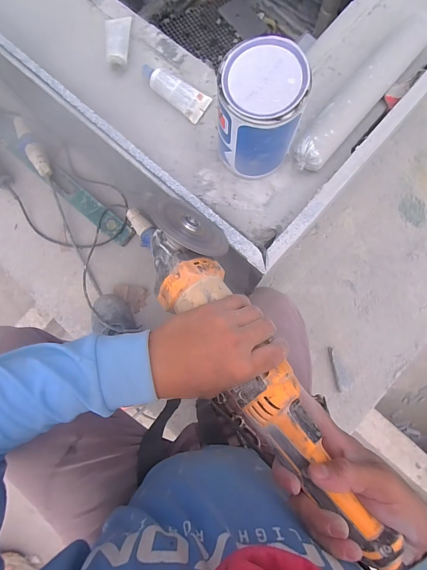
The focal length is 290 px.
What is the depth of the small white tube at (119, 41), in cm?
45.7
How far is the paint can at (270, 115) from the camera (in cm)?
37.1
